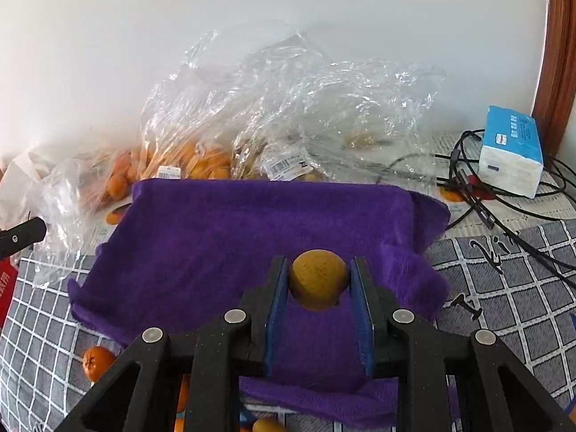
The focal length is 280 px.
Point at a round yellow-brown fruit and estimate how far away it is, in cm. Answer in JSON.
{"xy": [319, 280], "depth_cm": 11.0}
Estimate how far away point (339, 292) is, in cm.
11.2
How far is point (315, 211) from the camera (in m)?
0.295
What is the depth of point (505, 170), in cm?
28.5
